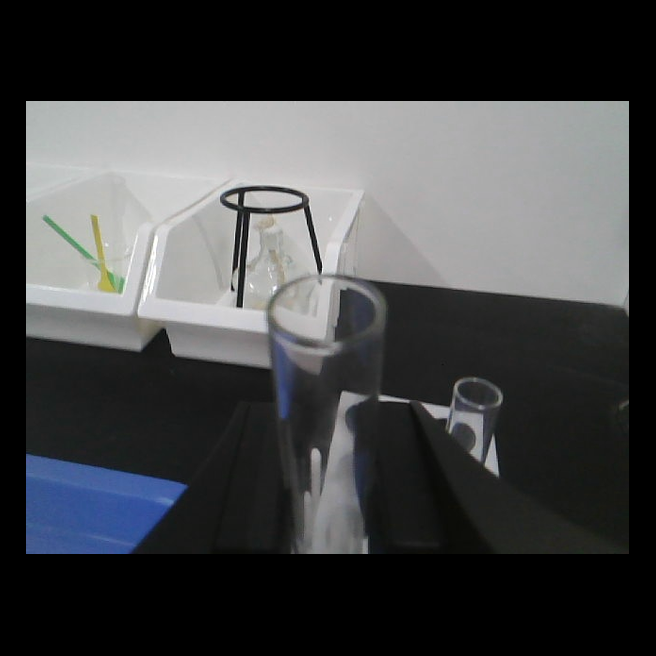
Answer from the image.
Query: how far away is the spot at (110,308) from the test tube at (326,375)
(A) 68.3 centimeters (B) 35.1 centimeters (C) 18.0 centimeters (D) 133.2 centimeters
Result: (B)
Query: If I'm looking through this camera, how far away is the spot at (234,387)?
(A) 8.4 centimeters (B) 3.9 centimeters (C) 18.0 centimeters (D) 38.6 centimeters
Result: (D)
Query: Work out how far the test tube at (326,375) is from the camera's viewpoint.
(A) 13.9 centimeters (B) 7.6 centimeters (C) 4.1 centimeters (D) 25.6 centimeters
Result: (B)
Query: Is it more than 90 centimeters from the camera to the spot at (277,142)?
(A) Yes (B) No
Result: (B)
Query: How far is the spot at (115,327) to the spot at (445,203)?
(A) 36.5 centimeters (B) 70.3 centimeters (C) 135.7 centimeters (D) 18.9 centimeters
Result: (A)
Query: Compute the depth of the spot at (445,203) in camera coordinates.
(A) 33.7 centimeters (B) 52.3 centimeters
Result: (B)
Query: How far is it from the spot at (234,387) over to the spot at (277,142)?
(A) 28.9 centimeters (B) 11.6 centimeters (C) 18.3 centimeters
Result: (A)
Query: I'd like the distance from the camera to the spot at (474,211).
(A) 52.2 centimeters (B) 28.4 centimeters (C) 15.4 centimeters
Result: (A)
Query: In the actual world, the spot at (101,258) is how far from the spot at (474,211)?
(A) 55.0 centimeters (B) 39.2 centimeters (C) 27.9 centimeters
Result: (B)
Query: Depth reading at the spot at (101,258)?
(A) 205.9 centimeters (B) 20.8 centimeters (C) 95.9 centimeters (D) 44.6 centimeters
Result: (D)
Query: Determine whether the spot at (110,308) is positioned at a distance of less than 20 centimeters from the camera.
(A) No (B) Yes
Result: (A)
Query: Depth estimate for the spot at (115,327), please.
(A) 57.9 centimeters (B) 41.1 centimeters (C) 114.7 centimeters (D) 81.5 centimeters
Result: (B)
